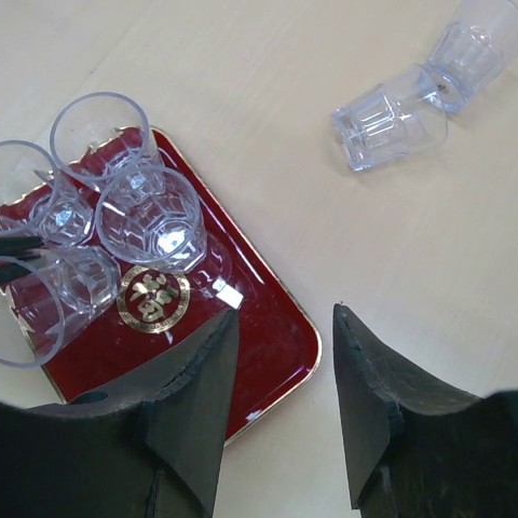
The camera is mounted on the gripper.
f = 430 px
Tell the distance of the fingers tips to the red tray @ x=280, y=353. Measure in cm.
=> My estimate: 16.6 cm.
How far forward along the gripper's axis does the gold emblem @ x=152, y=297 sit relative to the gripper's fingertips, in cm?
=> The gold emblem @ x=152, y=297 is 10.4 cm ahead.
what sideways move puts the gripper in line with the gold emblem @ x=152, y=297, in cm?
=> About 10.5 cm left, I think.
